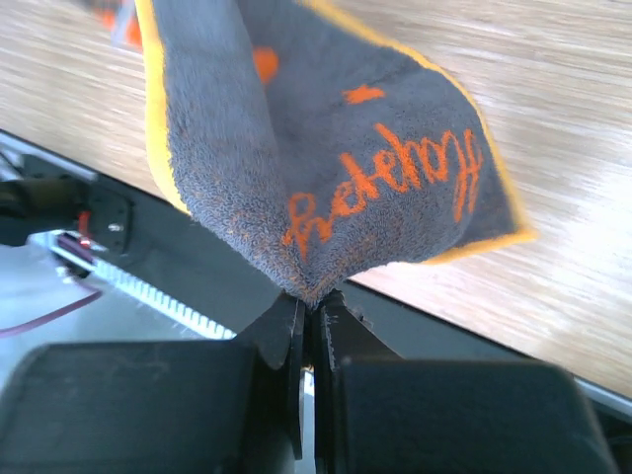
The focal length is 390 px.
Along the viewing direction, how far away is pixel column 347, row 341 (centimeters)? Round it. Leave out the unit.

8

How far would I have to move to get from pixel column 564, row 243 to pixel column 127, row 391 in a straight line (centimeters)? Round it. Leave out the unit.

31

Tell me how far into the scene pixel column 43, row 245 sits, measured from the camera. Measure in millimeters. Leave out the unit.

537

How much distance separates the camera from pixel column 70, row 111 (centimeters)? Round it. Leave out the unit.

46

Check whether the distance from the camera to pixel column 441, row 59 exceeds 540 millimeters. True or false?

False.

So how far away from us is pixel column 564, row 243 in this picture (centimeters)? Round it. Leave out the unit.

27

